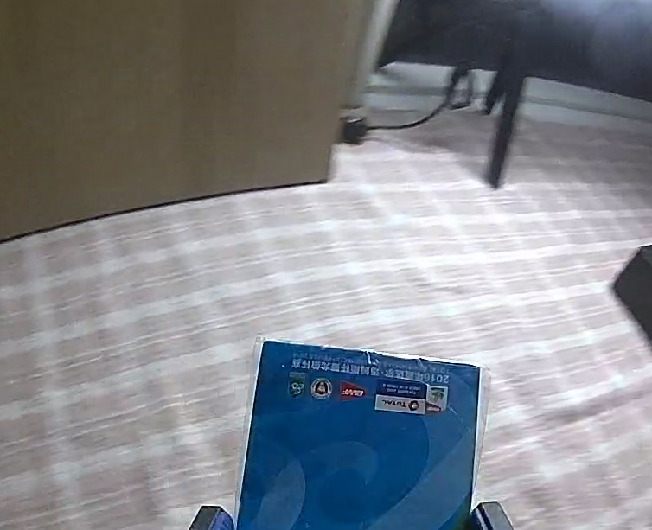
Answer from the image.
Prompt: Of the two, the spot at 104,39 and the spot at 548,316, which one is farther back?
Response: The spot at 548,316.

Prompt: Determine whether the spot at 575,188 is located at a distance greater than 300 millimetres from the camera.
Response: Yes.

Prompt: Is it the case that the spot at 552,447 is closer to the camera than the spot at 408,250?
Response: Yes.

Prompt: Calculate the distance from the spot at 405,234 to the spot at 548,316. Report lengths in millimetres.
Response: 114 millimetres.

Prompt: please estimate depth for the spot at 307,45
Report lengths in millimetres.
Response: 323 millimetres.

Prompt: Estimate the distance that separates the spot at 307,45 and the spot at 575,188. Report lengths in millimetres.
Response: 302 millimetres.

Prompt: How far are the spot at 408,250 and the spot at 104,39 from each other, in millimetres?
Response: 236 millimetres.

